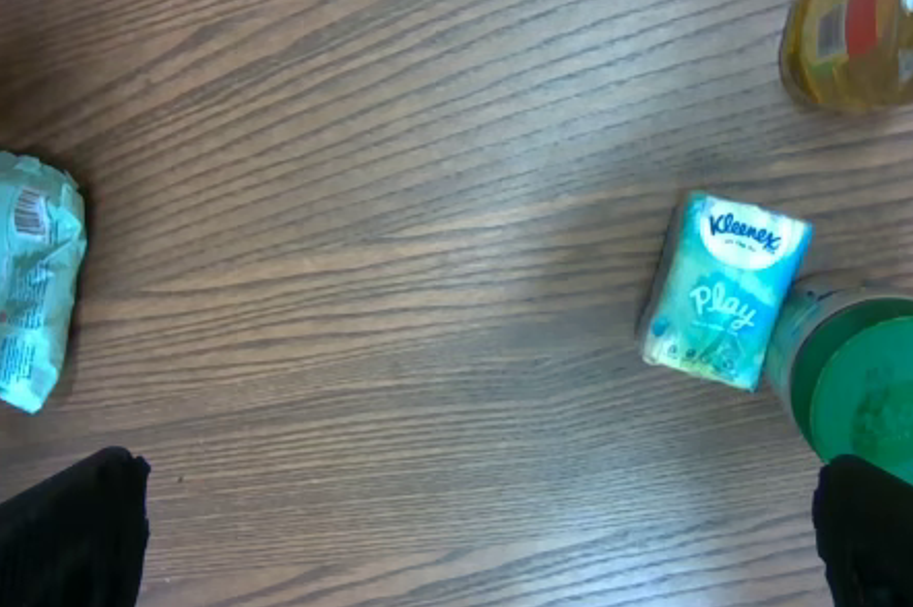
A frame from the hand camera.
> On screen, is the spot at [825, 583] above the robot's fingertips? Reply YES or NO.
NO
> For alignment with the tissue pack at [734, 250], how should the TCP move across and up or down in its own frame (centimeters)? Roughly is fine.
Right by 9 centimeters, then down by 4 centimeters
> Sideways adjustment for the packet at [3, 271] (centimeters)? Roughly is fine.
Left by 25 centimeters
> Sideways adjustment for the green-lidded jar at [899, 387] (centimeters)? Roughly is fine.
Right by 13 centimeters
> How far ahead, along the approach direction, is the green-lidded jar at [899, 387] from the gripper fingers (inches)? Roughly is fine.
4 inches
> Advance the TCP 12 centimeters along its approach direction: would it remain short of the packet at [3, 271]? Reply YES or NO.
YES
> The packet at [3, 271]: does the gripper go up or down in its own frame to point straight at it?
Down
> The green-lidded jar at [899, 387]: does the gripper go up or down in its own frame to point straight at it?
Down
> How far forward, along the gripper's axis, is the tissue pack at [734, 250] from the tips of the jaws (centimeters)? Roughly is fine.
17 centimeters
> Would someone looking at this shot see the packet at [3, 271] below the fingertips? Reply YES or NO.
NO
